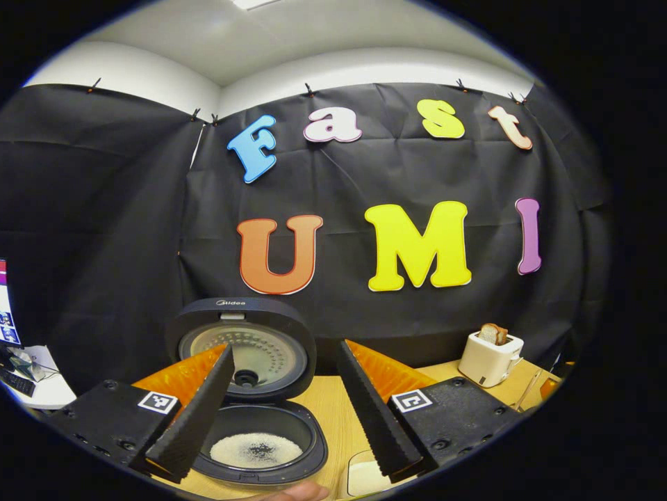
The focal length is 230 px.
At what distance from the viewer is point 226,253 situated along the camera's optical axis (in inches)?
27.14

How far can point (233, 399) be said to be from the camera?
25.7cm

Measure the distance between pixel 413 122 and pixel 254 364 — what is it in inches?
33.73

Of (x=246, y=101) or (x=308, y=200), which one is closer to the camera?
(x=308, y=200)

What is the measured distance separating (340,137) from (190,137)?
2.359 feet

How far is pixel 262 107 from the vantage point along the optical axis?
768 mm

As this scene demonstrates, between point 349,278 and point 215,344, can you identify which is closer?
point 215,344

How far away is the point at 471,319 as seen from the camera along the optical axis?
1.796 ft

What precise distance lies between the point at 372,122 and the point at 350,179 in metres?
0.279

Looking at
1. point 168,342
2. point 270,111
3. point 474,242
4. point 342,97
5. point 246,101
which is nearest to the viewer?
point 168,342

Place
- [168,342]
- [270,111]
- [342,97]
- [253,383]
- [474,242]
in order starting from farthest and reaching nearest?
1. [270,111]
2. [342,97]
3. [474,242]
4. [253,383]
5. [168,342]

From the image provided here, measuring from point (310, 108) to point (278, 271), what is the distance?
738mm

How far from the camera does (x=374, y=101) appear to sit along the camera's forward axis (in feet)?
2.116

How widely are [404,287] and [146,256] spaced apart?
863 mm

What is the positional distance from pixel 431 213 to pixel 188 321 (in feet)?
2.047

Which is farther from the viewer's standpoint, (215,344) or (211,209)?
(211,209)

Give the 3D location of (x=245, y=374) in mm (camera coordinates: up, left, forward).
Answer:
(-205, 117, 253)

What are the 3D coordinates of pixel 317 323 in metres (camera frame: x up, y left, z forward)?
(-0.246, 0.040, 0.617)

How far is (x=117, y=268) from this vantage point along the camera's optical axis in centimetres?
46.3

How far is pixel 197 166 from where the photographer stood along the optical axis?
0.774 metres

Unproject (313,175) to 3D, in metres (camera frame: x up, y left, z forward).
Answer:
(0.286, 0.060, 0.695)

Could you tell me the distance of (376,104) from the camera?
64.2 cm

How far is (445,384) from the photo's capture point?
0.234 feet
